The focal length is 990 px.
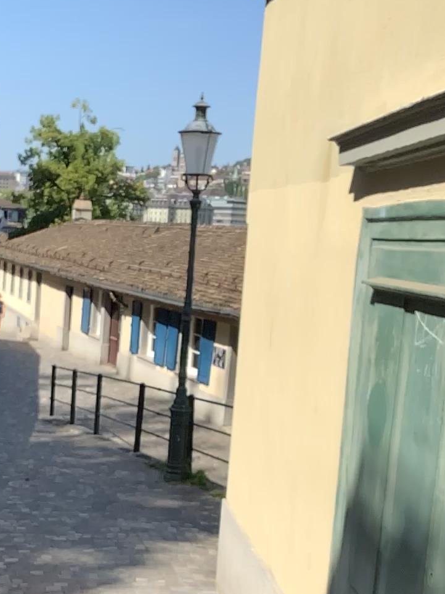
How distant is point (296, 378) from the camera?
4391 millimetres

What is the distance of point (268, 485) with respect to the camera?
4646 mm

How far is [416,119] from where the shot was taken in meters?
2.88

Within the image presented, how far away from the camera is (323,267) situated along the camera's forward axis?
4056 mm

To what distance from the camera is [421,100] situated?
2842 mm

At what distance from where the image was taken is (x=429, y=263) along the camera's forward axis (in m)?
2.75

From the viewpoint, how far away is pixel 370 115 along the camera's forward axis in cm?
341

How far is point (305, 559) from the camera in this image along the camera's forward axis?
398 centimetres
